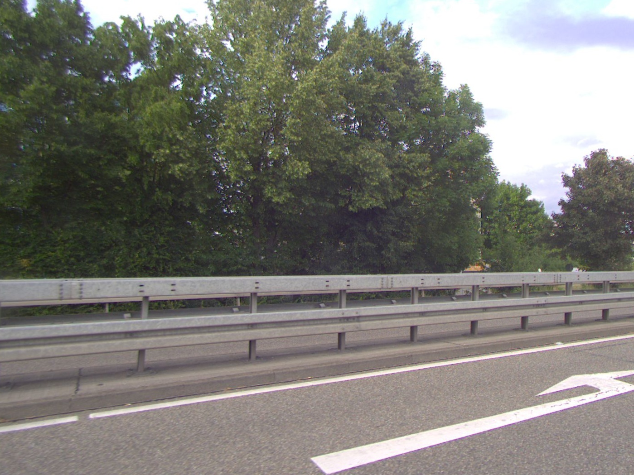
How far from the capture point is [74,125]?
1508cm

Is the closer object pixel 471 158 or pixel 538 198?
pixel 471 158

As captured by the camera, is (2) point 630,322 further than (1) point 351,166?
No

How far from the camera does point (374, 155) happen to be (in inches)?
662

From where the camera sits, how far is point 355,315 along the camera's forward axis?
242 inches

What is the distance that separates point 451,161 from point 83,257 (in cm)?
1499

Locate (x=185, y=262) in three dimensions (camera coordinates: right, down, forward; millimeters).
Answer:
(-5029, 937, 17562)

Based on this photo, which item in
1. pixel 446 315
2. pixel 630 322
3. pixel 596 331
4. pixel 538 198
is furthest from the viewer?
pixel 538 198

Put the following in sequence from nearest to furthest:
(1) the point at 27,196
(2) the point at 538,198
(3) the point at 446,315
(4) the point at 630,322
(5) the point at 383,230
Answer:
(3) the point at 446,315
(4) the point at 630,322
(1) the point at 27,196
(5) the point at 383,230
(2) the point at 538,198

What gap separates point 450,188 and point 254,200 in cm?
898

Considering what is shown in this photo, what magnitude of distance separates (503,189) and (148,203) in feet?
161

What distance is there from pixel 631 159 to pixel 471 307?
97.8 feet

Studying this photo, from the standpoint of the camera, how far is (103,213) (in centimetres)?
1669

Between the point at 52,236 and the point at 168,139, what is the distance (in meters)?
5.34

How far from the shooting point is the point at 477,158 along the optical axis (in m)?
19.4

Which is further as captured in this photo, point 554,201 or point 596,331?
point 554,201

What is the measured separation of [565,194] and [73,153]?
30.3 m

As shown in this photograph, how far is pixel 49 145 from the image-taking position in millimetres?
13732

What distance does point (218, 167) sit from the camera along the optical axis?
56.5 feet

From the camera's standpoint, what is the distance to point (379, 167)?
666 inches

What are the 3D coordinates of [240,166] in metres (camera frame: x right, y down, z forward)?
(-2.64, -2.35, 15.81)

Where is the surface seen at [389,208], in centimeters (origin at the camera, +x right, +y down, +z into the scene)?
(316, -120, 1914)

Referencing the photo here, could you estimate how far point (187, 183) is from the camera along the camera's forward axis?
59.0 feet
